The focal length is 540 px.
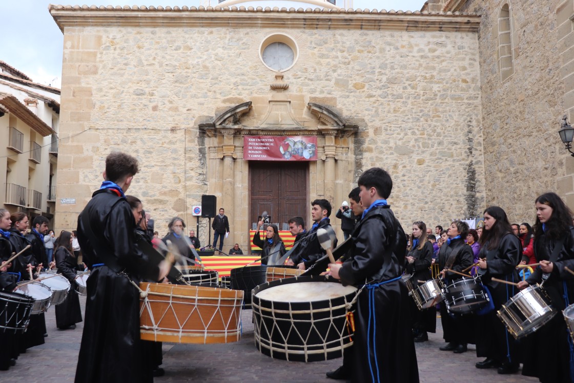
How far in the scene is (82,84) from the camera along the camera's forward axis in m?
16.2

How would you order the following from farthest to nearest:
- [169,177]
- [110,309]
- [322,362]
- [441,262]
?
[169,177] → [441,262] → [322,362] → [110,309]

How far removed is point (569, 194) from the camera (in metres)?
11.6

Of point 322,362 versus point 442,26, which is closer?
point 322,362

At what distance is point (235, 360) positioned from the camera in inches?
242

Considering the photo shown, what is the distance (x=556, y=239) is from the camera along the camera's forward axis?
189 inches

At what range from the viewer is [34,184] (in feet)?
87.8

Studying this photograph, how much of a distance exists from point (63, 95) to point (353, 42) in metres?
8.95

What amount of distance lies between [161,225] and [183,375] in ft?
35.4

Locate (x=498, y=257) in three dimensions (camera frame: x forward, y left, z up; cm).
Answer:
(561, -220, -68)

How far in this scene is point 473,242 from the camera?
8.27 metres

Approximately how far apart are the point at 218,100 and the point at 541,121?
8966 millimetres

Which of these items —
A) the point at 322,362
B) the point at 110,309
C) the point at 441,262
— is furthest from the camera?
the point at 441,262

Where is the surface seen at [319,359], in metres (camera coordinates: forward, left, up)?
(3.62, -0.22, -1.13)

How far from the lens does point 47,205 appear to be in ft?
96.9

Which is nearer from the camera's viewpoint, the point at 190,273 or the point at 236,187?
the point at 190,273

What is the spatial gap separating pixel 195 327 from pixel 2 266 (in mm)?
2862

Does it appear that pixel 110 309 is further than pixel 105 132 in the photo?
No

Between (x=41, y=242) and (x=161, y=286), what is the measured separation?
503cm

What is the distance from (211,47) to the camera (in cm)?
1652

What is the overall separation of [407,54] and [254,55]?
477cm

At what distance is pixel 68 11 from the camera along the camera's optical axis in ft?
53.0

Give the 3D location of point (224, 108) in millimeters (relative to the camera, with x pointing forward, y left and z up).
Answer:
(16344, 1904, 2503)
